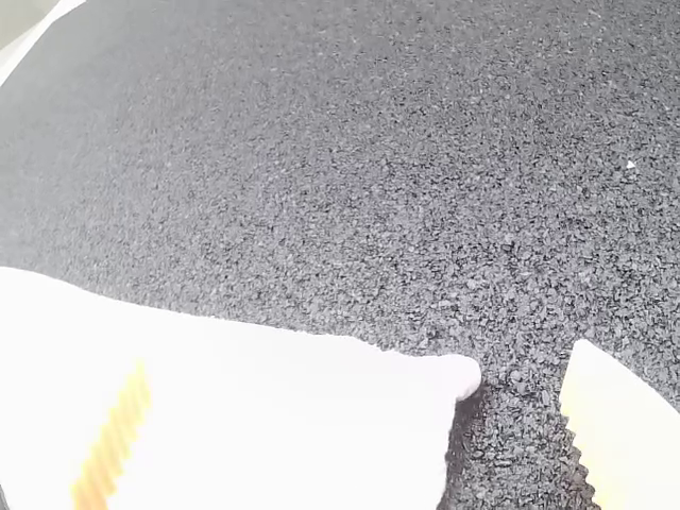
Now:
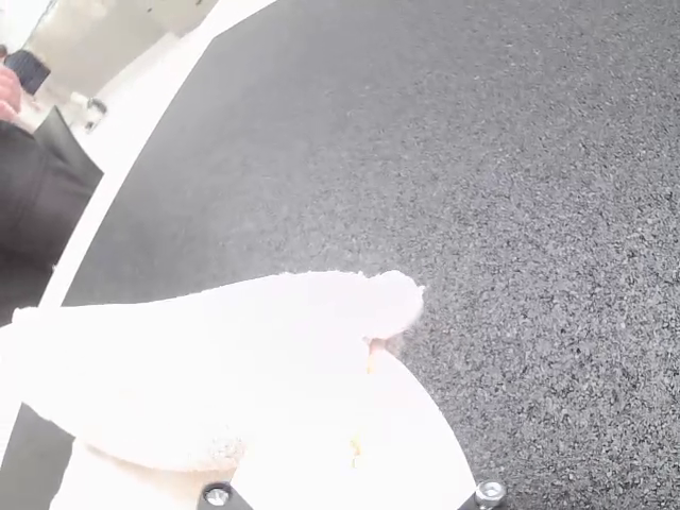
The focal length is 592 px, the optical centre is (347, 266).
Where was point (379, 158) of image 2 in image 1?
[143, 165]
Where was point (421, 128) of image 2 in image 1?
[194, 129]
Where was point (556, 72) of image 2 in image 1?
[373, 65]
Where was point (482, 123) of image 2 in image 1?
[264, 127]
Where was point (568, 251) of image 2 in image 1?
[340, 316]
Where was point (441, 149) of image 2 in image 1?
[208, 157]
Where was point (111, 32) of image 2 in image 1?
out of view
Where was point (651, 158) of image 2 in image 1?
[488, 188]
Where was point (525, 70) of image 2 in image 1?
[333, 61]
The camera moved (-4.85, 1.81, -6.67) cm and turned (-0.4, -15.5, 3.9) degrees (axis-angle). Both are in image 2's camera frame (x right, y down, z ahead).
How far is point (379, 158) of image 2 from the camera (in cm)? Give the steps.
Match in image 1: (143, 165)
Lens distortion: too large to triangulate
Depth by eye ~ 35.9 cm
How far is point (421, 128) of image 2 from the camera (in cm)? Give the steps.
Match in image 1: (194, 129)
Lens distortion: too large to triangulate
Depth by eye ~ 34.8 cm
